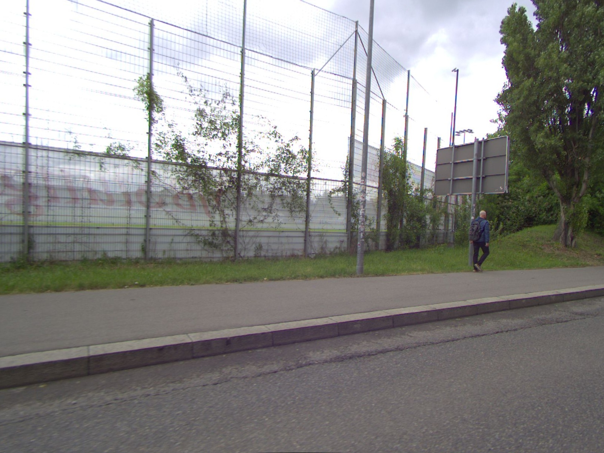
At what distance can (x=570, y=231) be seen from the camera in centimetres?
1868

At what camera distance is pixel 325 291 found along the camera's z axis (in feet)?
23.1

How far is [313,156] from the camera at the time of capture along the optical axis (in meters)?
12.3

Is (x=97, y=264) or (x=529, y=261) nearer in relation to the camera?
(x=97, y=264)

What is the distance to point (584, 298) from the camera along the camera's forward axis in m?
8.40

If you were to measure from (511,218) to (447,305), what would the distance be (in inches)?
880

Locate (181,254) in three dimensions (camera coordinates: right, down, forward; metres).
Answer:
(-3.35, 0.74, 10.27)

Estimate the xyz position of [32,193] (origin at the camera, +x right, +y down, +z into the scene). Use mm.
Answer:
(-6004, -712, 8286)

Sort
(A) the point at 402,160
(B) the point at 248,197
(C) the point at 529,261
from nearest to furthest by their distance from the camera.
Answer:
(B) the point at 248,197 < (C) the point at 529,261 < (A) the point at 402,160

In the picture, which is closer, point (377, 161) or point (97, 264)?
point (97, 264)

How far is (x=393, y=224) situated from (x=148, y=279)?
1150 cm

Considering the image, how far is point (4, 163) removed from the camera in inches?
315

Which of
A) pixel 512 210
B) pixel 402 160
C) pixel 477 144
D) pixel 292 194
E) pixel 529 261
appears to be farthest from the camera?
pixel 512 210

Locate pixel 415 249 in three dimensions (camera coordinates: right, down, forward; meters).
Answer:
(5.06, 0.99, 16.58)

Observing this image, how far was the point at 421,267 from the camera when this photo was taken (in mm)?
10761

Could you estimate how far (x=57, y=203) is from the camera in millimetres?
8545

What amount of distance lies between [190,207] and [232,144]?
215 centimetres

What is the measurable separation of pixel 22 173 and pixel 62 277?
10.4ft

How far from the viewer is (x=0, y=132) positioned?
794cm

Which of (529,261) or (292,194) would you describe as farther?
(529,261)

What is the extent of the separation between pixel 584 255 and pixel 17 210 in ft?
70.4

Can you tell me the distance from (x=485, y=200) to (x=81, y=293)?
84.9 ft

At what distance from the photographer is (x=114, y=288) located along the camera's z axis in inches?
259
